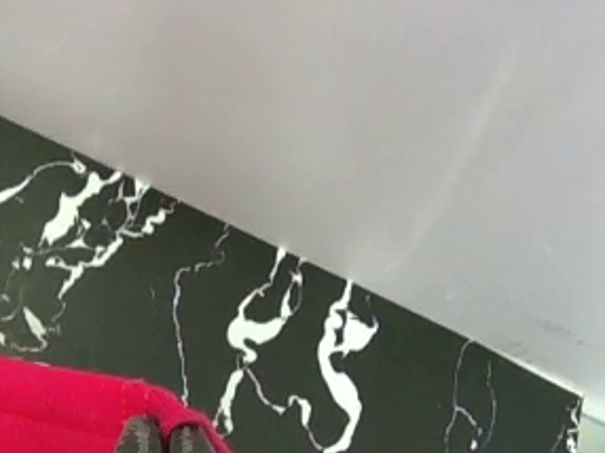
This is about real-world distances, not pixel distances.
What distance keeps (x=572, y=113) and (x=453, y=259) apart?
9.0 centimetres

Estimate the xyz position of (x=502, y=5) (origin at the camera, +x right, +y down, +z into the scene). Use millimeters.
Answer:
(52, -58, 238)

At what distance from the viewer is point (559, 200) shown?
11.65 inches

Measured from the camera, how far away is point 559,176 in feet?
0.940

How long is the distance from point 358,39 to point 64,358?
0.497 feet

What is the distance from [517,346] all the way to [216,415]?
144 mm

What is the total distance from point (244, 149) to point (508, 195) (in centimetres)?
9.4

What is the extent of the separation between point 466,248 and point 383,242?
0.104ft

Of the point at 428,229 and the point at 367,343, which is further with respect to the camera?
the point at 367,343

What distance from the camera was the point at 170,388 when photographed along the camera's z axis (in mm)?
310

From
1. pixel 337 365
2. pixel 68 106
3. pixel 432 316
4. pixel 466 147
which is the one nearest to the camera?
pixel 466 147

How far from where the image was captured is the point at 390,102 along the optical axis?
27.7 cm

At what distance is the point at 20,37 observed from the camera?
0.293m

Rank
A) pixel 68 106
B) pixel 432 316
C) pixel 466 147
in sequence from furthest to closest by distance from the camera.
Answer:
pixel 432 316 → pixel 68 106 → pixel 466 147

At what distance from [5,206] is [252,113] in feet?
0.339

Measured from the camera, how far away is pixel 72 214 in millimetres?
325

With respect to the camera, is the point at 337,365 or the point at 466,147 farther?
the point at 337,365

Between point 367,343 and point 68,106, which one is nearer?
point 68,106

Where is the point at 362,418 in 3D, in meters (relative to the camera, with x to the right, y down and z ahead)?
(0.025, 0.079, 0.341)

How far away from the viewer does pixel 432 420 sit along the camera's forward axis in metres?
0.356

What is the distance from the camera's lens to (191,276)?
0.336 m

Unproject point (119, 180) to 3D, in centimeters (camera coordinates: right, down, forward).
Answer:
(-7.6, -1.9, 34.1)

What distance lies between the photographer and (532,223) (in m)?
0.309
